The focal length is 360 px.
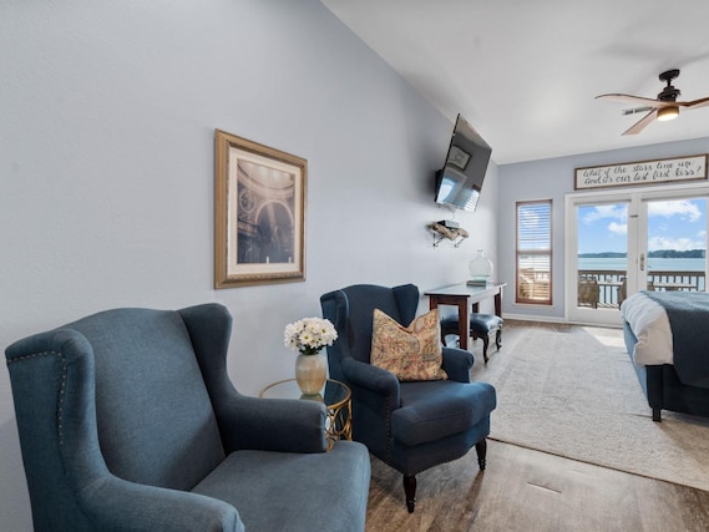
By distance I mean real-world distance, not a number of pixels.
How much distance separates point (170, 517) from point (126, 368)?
475 mm

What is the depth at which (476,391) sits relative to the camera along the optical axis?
1.81 meters

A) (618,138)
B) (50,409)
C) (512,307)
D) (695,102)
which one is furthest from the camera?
(512,307)

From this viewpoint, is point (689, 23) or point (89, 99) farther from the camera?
point (689, 23)

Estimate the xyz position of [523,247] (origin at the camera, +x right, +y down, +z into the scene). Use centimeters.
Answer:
(289, -32, 611)

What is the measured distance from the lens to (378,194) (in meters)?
2.89

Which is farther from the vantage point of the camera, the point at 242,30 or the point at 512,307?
the point at 512,307

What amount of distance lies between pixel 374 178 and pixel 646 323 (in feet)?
7.16

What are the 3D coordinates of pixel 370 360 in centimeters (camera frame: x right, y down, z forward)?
(10, 54, 208)

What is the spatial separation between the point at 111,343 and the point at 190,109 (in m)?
0.99

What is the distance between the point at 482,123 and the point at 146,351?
4.34 m

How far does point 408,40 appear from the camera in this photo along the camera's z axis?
266 centimetres

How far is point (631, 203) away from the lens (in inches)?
206

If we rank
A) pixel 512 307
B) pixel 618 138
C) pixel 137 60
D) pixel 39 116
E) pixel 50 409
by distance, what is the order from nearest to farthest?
pixel 50 409, pixel 39 116, pixel 137 60, pixel 618 138, pixel 512 307

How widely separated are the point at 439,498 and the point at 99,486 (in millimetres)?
1489

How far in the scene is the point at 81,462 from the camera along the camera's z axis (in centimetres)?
84

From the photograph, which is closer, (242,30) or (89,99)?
(89,99)

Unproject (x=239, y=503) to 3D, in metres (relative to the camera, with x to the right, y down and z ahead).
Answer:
(-0.31, 0.65, 1.00)

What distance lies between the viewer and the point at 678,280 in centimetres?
500

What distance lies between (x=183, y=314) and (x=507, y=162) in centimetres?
608

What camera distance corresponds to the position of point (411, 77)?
10.7ft

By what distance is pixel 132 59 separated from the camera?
4.36 ft

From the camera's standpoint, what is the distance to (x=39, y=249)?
3.66 feet
